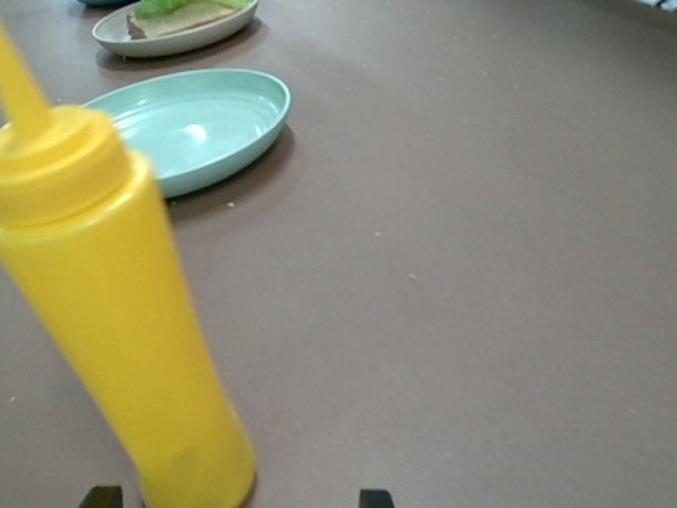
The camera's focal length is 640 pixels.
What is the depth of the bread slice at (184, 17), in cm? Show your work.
Actual size: about 12.7 cm
Edges: (127, 28), (234, 8)
Size in the image = sqrt((234 - 127)^2 + (28 - 8)^2) = 109 px
Distance = focal length * actual size / size in the image = 640 * 12.7 / 109 = 74.6 cm
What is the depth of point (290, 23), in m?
0.716
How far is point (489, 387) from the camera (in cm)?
26.4
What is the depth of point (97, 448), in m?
0.273
